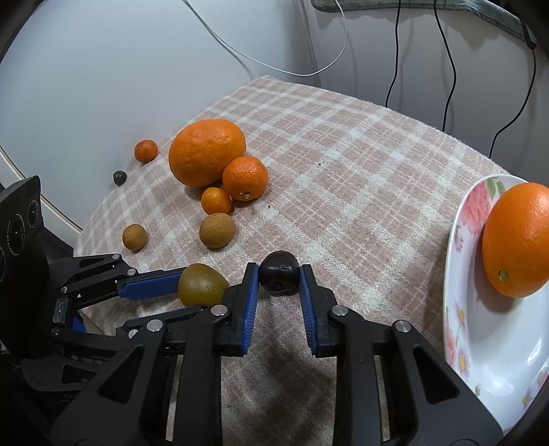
For the point at (273,283) versus the point at (378,341), the deeper object is the point at (273,283).
The point at (101,266) lies at roughly 11.8 cm from the camera.
The vector from the point at (378,341) to the point at (439,245) has a length of 9.0 cm.
The distance from the point at (352,245) to the point at (273,283) is 5.7 cm.
The estimated depth of the point at (259,91) from the camera is 30.1 cm.
The actual distance between the point at (449,197) and the point at (259,91) is close to 30.7 cm.
